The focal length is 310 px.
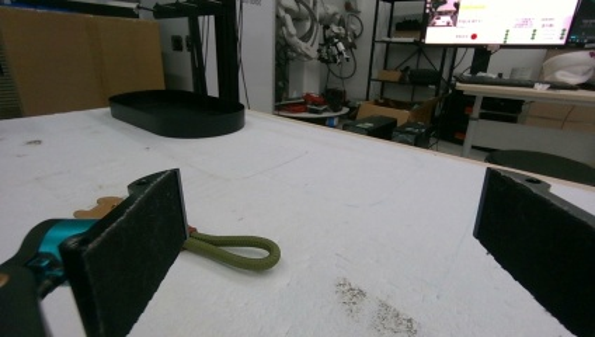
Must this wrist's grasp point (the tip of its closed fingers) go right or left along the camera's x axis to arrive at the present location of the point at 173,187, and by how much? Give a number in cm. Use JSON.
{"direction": "left", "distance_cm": 4.6}

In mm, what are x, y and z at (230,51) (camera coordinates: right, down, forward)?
(-316, -557, 1452)

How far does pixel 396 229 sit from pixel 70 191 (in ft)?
0.954

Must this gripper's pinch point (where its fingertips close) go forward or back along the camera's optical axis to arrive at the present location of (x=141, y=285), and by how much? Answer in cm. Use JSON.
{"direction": "back", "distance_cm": 4.3}

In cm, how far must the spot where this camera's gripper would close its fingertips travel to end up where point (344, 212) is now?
15.4

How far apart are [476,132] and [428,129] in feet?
0.871

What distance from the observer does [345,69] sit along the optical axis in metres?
3.401

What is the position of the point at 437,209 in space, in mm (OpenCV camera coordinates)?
(123, 37, 267)

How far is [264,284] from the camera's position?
180 millimetres

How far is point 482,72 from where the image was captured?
1552 millimetres

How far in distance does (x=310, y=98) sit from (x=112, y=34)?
6.054 feet

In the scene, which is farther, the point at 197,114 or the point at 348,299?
the point at 197,114

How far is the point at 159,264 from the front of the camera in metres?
0.079

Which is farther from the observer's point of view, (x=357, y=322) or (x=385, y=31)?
(x=385, y=31)

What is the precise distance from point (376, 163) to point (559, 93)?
1.177 m

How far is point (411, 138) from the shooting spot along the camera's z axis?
5.654 ft

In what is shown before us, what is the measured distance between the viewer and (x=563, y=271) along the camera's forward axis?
0.064 metres

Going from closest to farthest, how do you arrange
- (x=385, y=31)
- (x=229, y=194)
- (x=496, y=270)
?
(x=496, y=270), (x=229, y=194), (x=385, y=31)

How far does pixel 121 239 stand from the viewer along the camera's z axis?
0.063 m

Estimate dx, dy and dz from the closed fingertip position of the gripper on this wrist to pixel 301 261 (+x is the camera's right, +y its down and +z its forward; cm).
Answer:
(-0.6, 5.5, 8.7)

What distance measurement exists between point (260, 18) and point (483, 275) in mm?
2533

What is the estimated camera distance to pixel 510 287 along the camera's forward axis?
0.597ft

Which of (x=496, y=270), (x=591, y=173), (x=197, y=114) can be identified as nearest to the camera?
(x=496, y=270)

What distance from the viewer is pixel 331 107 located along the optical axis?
3175 mm

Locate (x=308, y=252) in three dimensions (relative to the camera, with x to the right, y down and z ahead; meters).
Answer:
(0.007, 0.058, 0.209)

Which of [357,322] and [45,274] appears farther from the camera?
[357,322]

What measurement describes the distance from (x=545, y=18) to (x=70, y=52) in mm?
2347
